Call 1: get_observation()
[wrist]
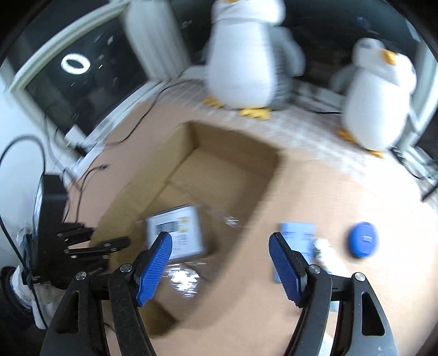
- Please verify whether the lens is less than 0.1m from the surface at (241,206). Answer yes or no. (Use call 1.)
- No
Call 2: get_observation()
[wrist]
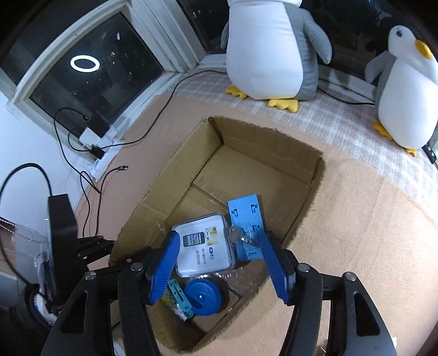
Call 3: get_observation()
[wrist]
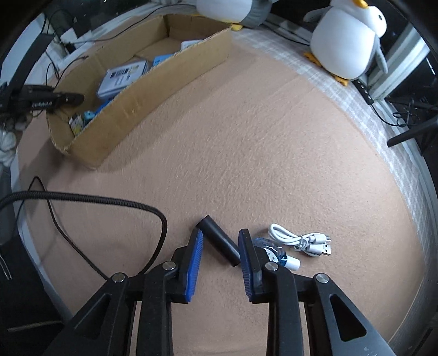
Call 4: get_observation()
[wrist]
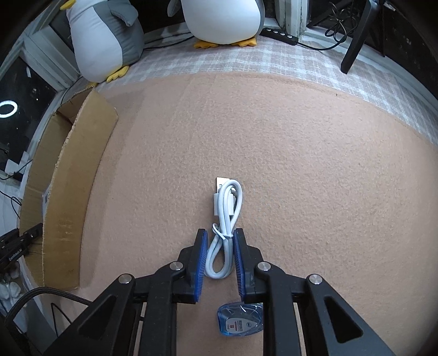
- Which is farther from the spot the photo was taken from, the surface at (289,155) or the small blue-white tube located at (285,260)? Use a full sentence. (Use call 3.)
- From the camera's viewpoint, the farther of the surface at (289,155) and the small blue-white tube located at (285,260) is the surface at (289,155).
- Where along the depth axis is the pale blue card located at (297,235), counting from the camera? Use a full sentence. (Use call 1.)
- The pale blue card located at (297,235) sits 0.190m from the camera.
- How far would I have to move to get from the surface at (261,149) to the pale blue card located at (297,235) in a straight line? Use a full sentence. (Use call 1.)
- The pale blue card located at (297,235) lies at a distance from the surface at (261,149) of about 0.118m.
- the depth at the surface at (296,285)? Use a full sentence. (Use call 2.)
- From the lens, the surface at (296,285) is about 0.066m away.
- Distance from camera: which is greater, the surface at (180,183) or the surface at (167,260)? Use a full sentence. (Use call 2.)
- From the camera's viewpoint, the farther of the surface at (180,183) and the surface at (167,260) is the surface at (180,183).
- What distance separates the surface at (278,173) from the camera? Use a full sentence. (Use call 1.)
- The distance from the camera to the surface at (278,173) is 0.168m.
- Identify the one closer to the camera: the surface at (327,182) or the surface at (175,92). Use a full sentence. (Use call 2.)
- Looking at the surface at (327,182) and the surface at (175,92), what sits nearer the lens is the surface at (327,182).
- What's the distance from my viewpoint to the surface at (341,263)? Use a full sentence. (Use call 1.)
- Seen from the camera, the surface at (341,263) lies at a depth of 0.163m.
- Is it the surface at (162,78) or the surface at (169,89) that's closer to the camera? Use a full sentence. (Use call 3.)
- Depth-wise, of the surface at (162,78) and the surface at (169,89), the nearer is the surface at (162,78).
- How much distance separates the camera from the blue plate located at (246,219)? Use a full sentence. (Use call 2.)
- In camera coordinates, the blue plate located at (246,219) has a depth of 0.198m.
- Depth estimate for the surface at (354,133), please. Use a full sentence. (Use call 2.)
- The surface at (354,133) has a depth from the camera of 0.197m.
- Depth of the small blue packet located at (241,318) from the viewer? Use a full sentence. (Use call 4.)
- The range from the camera to the small blue packet located at (241,318) is 0.095m.
